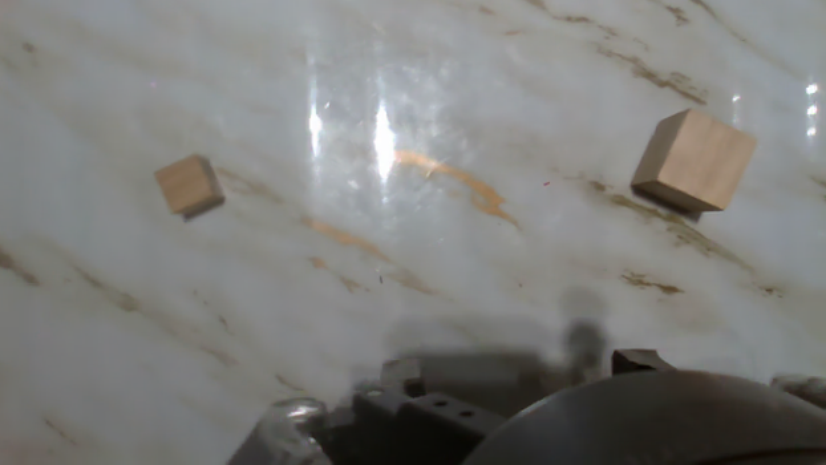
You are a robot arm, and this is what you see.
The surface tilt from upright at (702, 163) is 88 deg.
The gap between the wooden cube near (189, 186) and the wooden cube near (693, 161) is 10.9 inches.
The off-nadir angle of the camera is 2 deg.
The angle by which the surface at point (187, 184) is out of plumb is 88 deg.
